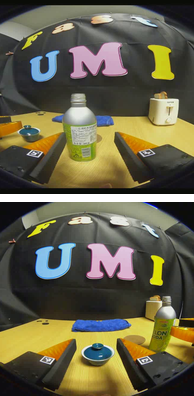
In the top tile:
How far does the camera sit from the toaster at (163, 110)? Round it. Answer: Roughly 32 centimeters.
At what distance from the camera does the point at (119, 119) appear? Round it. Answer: That's 51 centimeters.
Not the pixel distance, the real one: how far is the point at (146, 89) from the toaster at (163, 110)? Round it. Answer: Approximately 21 centimeters.
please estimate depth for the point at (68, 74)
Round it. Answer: Roughly 57 centimeters.
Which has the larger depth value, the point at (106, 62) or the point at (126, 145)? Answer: The point at (106, 62) sits farther back.
